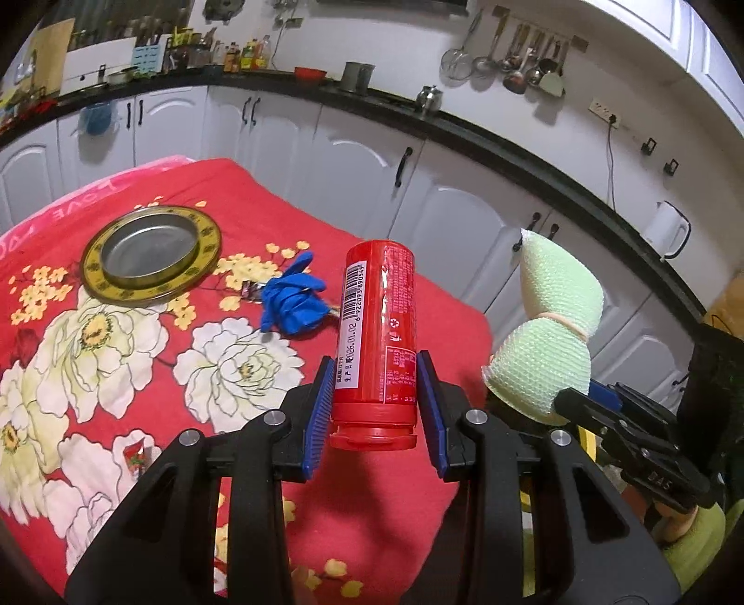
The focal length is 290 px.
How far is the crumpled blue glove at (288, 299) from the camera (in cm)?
27.7
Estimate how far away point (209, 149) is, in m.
1.213
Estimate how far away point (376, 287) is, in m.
0.119
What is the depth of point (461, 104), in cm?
103.4
